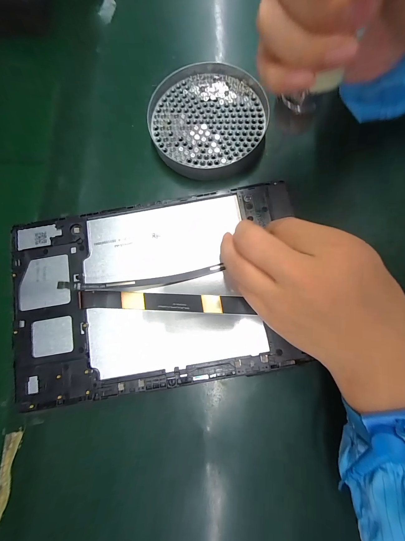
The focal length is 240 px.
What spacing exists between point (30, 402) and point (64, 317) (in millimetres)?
65

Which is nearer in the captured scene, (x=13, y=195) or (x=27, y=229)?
(x=27, y=229)

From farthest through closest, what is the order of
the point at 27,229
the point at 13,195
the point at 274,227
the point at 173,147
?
the point at 13,195
the point at 173,147
the point at 27,229
the point at 274,227

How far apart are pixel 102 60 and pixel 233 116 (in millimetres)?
170

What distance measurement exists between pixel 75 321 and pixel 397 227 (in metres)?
0.299

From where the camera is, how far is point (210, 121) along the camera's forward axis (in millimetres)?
237

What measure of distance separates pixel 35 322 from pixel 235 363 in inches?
6.32

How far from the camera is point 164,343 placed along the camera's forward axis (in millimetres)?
192

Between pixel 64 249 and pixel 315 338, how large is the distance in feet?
0.659

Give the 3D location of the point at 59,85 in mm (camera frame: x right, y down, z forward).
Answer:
(-160, -206, 269)

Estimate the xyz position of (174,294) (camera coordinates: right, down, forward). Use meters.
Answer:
(-0.022, 0.020, 0.194)

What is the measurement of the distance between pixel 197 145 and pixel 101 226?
0.120 m

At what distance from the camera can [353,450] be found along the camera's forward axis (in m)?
0.153

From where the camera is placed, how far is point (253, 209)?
201 mm

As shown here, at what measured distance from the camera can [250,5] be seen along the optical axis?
0.945 feet

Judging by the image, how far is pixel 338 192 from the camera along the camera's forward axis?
0.246 m

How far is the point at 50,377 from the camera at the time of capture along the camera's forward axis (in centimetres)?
18.2

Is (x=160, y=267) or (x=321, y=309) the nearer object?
(x=321, y=309)

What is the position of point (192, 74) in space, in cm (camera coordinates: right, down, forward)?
(-1.0, -19.8, 24.4)

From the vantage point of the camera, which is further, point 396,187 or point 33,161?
point 33,161

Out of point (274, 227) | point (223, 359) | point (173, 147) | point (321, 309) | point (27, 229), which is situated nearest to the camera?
point (321, 309)

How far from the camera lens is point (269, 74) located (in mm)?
125

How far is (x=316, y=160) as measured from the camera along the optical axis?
0.794 feet
